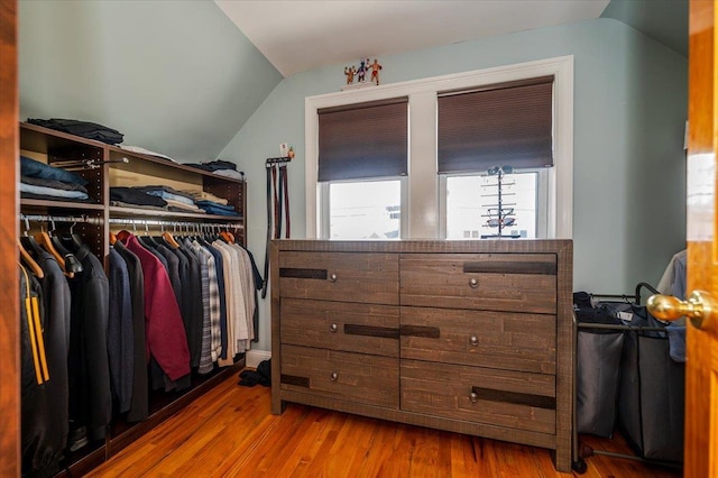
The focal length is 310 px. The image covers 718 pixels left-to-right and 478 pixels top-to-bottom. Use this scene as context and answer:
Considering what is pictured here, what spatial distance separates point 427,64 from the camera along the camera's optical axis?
2111 millimetres

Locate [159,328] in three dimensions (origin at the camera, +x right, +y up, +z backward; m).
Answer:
(-1.05, -0.47, -1.62)

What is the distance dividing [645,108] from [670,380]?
146 centimetres

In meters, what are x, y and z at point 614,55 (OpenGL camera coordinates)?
(1.50, 1.08, -1.80)

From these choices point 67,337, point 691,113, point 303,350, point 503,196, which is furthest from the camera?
point 503,196

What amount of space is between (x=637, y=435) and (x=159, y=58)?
3.05 meters

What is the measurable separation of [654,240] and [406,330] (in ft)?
5.05

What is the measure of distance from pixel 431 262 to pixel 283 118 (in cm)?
173

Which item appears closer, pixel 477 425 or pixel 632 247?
pixel 477 425

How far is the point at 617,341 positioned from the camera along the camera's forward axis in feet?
4.83

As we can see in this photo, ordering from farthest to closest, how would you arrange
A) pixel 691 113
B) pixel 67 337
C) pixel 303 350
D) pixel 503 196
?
pixel 503 196 > pixel 303 350 > pixel 67 337 > pixel 691 113

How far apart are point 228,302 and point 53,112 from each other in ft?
4.40

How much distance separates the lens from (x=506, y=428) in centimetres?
140

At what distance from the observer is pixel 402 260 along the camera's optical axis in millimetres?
1541

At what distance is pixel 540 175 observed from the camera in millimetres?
2006

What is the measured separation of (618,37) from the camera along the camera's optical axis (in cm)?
179

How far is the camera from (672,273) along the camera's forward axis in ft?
4.77

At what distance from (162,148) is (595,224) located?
2858 millimetres

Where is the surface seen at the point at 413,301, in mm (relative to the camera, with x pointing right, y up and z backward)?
(270, -309, -1524)

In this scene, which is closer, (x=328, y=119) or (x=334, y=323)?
(x=334, y=323)

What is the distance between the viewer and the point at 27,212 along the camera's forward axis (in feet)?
4.81

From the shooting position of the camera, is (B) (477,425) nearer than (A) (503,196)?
Yes

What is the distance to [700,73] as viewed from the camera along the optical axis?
544 mm
